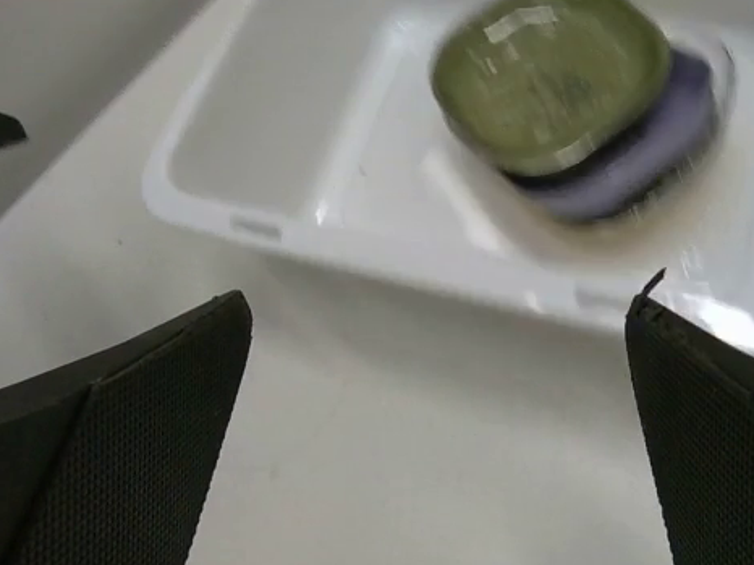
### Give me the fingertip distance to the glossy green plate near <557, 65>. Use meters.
0.326 m away.

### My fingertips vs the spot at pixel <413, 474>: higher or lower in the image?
The fingertips are higher in the image.

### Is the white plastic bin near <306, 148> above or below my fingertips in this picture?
The white plastic bin near <306, 148> appears above the fingertips in the picture.

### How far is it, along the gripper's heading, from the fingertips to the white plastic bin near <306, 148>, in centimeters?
31.5 cm ahead.

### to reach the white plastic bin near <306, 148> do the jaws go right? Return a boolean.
False

